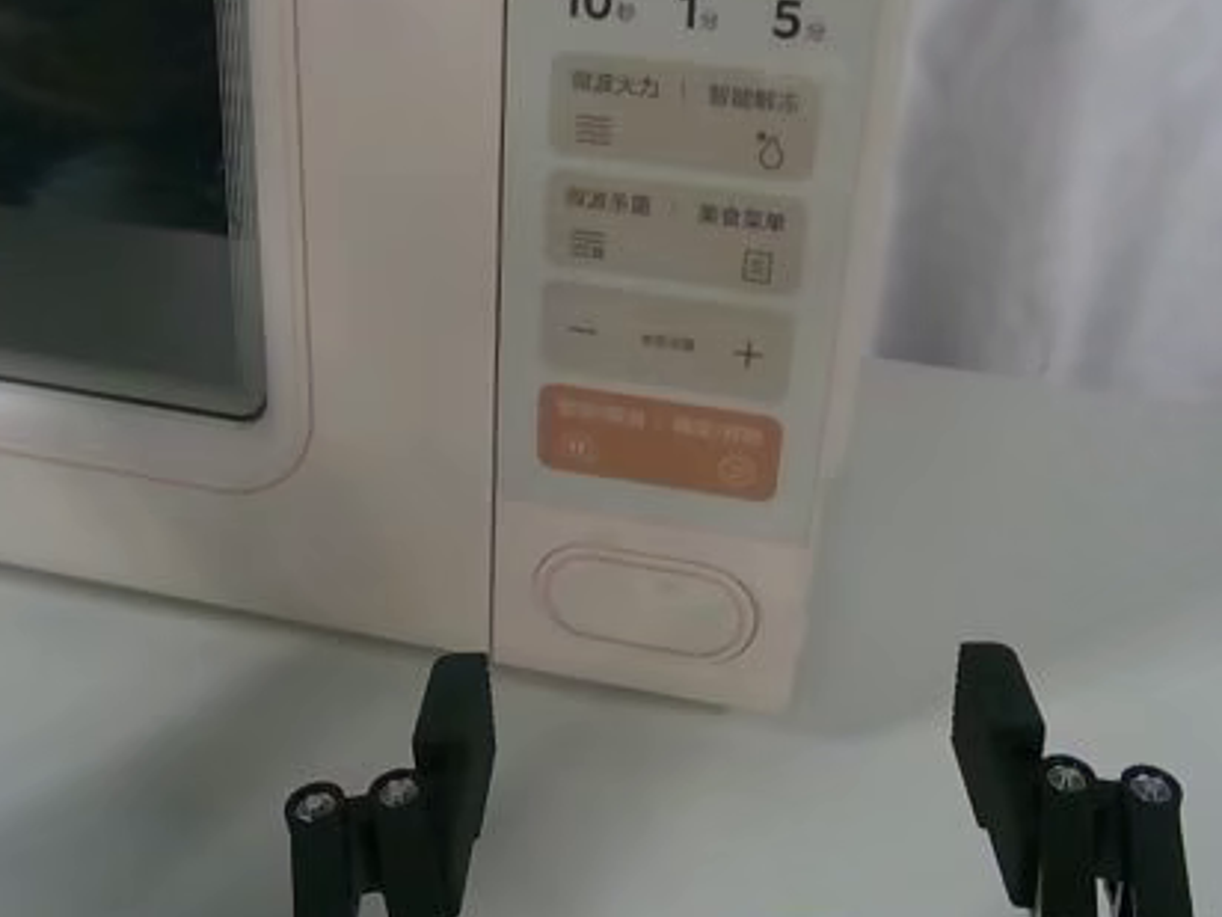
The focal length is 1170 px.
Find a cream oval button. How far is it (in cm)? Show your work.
Position in the image: (674, 606)
Edges: (538, 584), (755, 620)
Size in the image = √((755 − 538)² + (620 − 584)²) = 220 px
Real size ≈ 5.5 cm
Distance from the camera = focal length × real size ÷ size in the image = 1170 × 5.5 ÷ 220 = 29.2 cm
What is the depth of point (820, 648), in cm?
34.9
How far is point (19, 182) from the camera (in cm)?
29.0
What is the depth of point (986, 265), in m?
0.626
